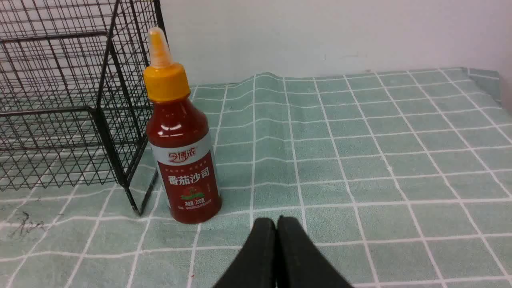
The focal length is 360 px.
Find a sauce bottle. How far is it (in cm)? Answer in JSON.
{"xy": [181, 136], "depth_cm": 28.7}
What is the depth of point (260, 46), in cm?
56.2
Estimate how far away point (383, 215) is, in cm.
33.1
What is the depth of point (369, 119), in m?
0.474
